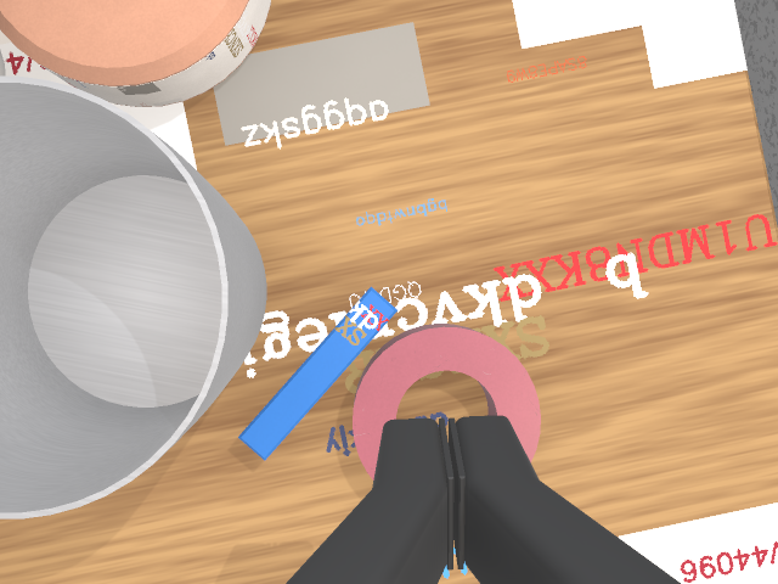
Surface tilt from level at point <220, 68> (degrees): 90°
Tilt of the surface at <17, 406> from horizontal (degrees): 86°
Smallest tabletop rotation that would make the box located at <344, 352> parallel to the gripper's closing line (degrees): 46°
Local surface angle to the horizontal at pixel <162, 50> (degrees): 2°
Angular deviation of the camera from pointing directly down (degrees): 2°
